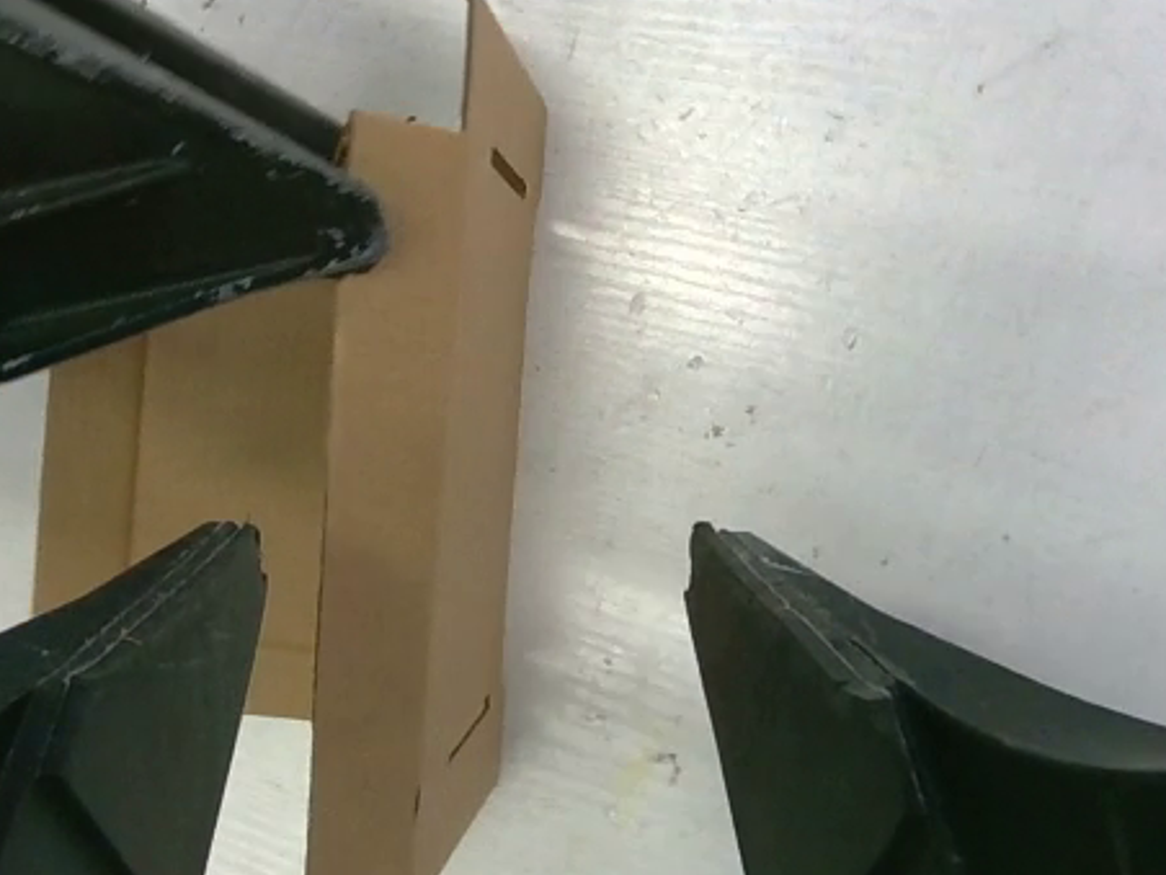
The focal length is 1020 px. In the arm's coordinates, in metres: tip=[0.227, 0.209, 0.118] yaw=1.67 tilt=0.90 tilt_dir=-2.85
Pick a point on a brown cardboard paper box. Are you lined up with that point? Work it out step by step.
Brown cardboard paper box: pixel (375, 367)
Spot straight below the gripper: (572, 446)
Offset right in the picture ≈ -0.024 m
Offset up in the picture ≈ 0.019 m
Picture right, in the arm's axes = (cos(yaw), sin(yaw)) = (cos(1.67), sin(1.67)) = (-0.099, 0.995)
Picture up, in the arm's axes = (-sin(yaw), cos(yaw)) = (-0.995, -0.099)
Move = offset right × picture right + offset up × picture up = -0.024 × (-0.099, 0.995) + 0.019 × (-0.995, -0.099) = (-0.017, -0.026) m
Target = tip + move = (0.227, 0.209) + (-0.017, -0.026) = (0.210, 0.183) m
Length of the move = √((-0.017)² + (-0.026)²) = 0.031 m
Lined up (within 0.02 m)? 0.031 ≥ 0.02, so no
